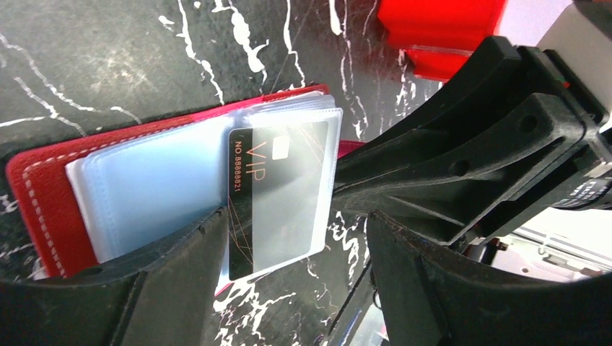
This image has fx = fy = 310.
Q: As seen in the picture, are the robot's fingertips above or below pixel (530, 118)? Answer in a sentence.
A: In the picture, the robot's fingertips are below pixel (530, 118).
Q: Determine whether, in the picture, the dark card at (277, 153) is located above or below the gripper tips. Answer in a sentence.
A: In the picture, the dark card at (277, 153) is above the gripper tips.
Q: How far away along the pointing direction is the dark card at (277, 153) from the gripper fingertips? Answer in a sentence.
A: Looking down the gripper's axis, the fingertips are behind the dark card at (277, 153) by 2.2 cm.
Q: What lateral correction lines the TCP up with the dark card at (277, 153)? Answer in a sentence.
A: The left-right offset of the dark card at (277, 153) with respect to the end effector is 0.8 cm to the left.
